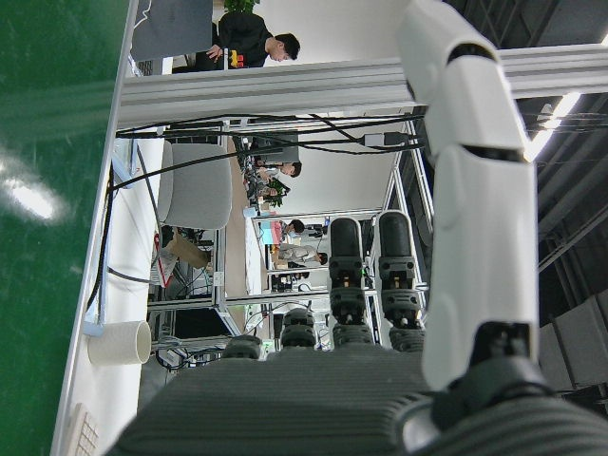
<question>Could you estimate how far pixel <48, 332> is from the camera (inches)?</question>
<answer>10 inches.</answer>
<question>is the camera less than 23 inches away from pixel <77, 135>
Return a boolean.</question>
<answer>True</answer>
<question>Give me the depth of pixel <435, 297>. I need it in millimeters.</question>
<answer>93 millimeters.</answer>
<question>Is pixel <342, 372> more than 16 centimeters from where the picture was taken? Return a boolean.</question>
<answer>False</answer>
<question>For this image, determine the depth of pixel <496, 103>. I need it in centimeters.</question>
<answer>9 centimeters.</answer>
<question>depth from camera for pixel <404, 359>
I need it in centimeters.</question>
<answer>11 centimeters.</answer>
